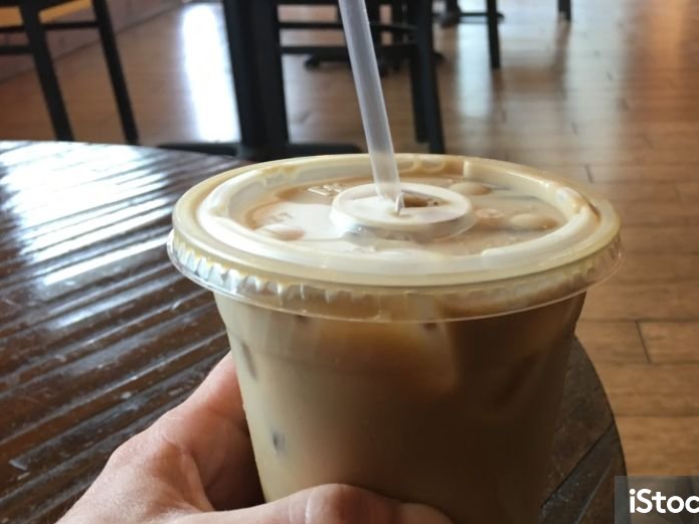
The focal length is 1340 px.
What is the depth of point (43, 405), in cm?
41.6
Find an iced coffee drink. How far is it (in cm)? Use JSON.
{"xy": [404, 370], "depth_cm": 28.8}
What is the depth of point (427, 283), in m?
0.279
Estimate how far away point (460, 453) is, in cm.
29.8
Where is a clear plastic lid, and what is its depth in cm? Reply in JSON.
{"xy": [390, 250], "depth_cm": 29.9}
